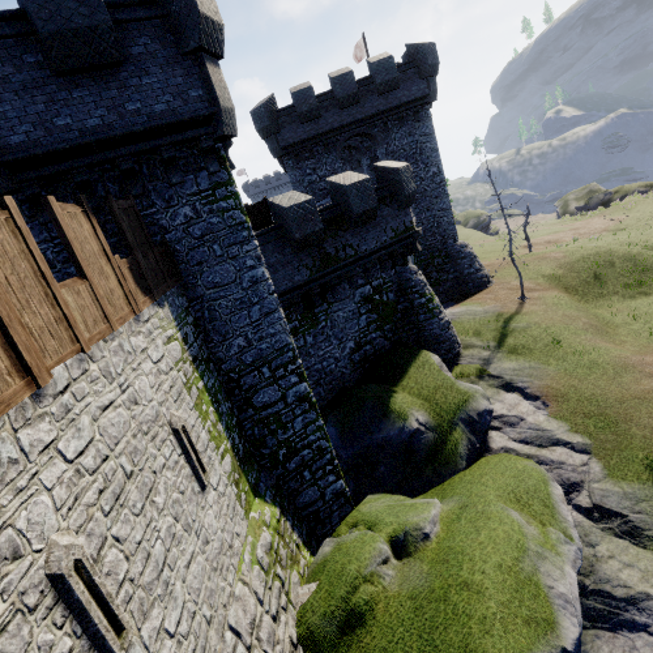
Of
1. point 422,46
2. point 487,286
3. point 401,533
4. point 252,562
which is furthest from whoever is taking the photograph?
point 487,286

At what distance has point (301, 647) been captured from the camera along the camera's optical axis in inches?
361

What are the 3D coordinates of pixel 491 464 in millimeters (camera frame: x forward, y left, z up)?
(15030, -5749, -4812)

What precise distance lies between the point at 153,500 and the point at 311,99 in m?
25.3

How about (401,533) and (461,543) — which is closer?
(461,543)

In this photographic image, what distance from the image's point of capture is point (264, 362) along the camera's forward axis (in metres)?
11.9

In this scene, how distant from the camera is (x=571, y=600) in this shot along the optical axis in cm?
913

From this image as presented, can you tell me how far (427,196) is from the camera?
1124 inches

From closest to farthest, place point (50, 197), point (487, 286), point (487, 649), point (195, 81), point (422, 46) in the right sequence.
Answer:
point (50, 197), point (487, 649), point (195, 81), point (422, 46), point (487, 286)

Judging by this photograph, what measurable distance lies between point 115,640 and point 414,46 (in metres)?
30.0

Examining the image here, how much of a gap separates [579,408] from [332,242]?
37.9 feet

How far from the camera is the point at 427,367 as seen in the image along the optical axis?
18871mm

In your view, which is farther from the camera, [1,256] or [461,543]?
[461,543]

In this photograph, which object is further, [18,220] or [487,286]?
[487,286]

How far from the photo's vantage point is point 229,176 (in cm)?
1075

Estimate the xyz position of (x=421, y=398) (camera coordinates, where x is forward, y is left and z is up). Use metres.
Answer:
(17.58, -3.88, -2.99)

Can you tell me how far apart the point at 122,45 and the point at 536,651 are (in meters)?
14.5

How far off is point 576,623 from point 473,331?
15858 millimetres

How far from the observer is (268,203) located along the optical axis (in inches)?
667

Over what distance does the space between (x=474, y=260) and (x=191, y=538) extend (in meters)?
26.5

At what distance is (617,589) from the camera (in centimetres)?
1121

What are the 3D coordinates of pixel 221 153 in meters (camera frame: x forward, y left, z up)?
(10.59, 2.72, 4.47)

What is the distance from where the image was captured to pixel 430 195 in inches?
1123
